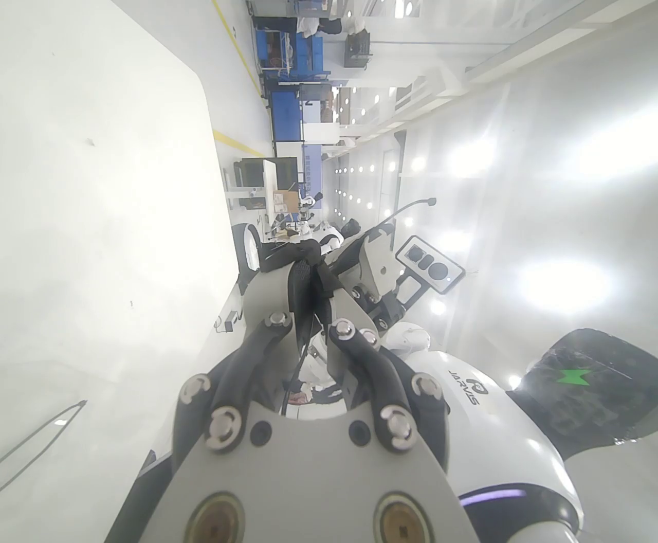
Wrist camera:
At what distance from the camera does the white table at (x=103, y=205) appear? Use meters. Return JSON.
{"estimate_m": 0.29}
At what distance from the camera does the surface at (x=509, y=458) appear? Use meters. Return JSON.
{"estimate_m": 0.34}
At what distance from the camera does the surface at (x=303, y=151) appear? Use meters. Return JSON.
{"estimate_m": 6.09}
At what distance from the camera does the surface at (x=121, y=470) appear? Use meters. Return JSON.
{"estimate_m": 0.29}
